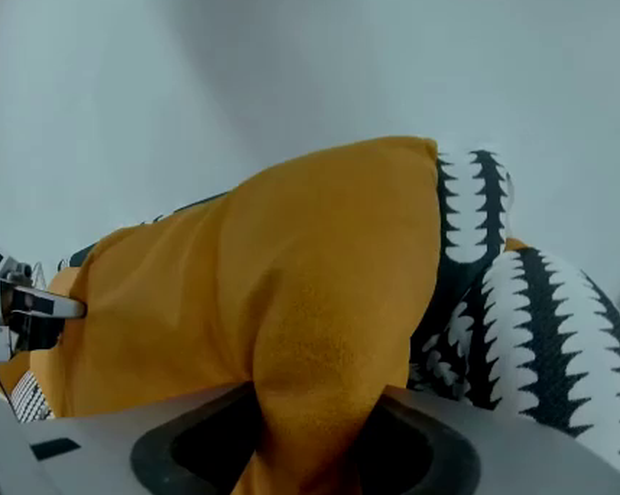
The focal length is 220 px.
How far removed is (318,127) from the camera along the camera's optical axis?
0.27 meters

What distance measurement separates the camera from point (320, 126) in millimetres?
266

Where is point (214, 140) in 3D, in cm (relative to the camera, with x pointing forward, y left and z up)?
(30.8, 14.5, 16.7)

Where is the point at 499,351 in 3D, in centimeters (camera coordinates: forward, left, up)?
(13.3, -15.6, -8.1)

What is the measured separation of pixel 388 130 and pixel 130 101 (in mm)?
445

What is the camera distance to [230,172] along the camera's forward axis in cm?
32.7

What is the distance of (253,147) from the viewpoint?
30.0 cm

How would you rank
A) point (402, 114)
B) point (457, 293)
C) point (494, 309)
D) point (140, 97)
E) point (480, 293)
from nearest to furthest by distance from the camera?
point (494, 309) < point (480, 293) < point (457, 293) < point (402, 114) < point (140, 97)

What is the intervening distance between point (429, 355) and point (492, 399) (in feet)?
0.39

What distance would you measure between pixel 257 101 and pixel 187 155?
6.04 inches

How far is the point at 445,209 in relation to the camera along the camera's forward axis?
20.6 cm

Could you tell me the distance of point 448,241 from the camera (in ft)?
0.68

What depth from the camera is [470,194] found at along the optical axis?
0.647ft

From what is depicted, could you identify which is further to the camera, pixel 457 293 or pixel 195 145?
pixel 195 145

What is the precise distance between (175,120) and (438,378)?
21.41 inches

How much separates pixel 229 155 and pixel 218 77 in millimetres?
116

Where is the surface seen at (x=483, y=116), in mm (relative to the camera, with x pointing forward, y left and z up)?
(205, -207, 164)

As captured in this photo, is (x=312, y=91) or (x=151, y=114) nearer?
(x=312, y=91)

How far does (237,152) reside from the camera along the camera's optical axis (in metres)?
0.31

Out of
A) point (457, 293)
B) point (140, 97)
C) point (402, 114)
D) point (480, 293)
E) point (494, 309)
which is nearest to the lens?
point (494, 309)

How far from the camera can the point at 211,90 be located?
27.1 cm

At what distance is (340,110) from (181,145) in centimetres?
26.1

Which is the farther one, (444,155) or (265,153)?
(265,153)
